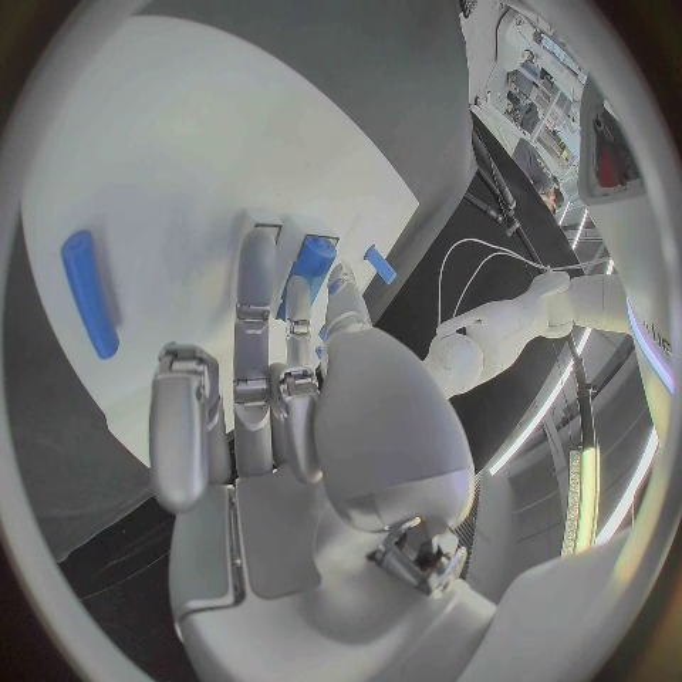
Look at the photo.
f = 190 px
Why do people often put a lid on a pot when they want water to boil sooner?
A lid traps heat and steam, so the water heats up faster.
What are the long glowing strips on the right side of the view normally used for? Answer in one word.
Lighting
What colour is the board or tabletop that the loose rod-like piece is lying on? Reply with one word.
White
How far back from the lens is the blue peg located at [310, 263]? Measure in centimetres. Leave out the unit.
12.6
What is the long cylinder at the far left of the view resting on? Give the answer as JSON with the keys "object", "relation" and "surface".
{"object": "cylinder", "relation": "on", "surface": "board"}
Which of these is closer to the viewer: pixel [183, 297] or pixel [392, 317]?
pixel [183, 297]
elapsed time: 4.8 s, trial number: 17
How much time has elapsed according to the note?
The elapsed time is 4.8 seconds.
What distance separates the blue peg located at [310, 263] from pixel [405, 209]? Measure in centimetres. Leave out the unit.
20.4
